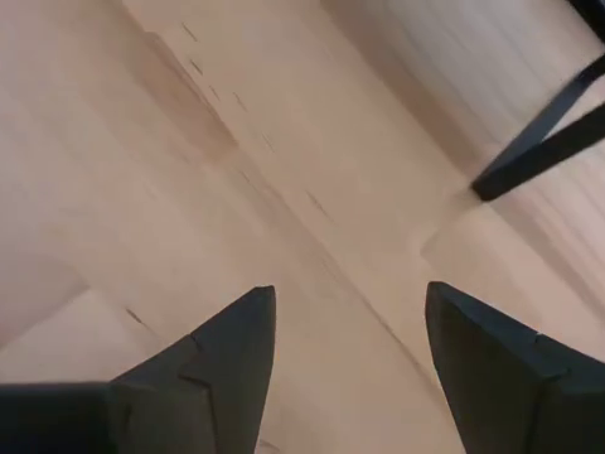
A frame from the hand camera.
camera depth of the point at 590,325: 26 cm
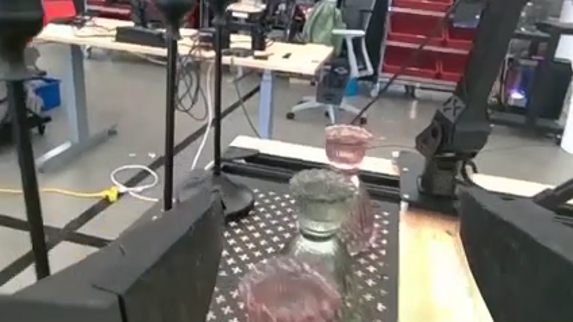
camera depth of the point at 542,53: 346 cm
